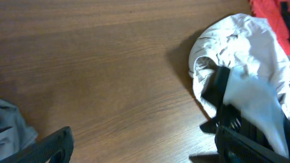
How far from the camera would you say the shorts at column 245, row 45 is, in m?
It's 0.499 m away.
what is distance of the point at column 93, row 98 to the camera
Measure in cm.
That's 34.4 cm.
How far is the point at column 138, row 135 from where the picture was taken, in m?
Estimated at 0.354 m.
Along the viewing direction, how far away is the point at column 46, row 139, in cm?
It's about 7.4 cm away.
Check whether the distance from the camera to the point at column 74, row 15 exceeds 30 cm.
yes
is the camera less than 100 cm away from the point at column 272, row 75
yes
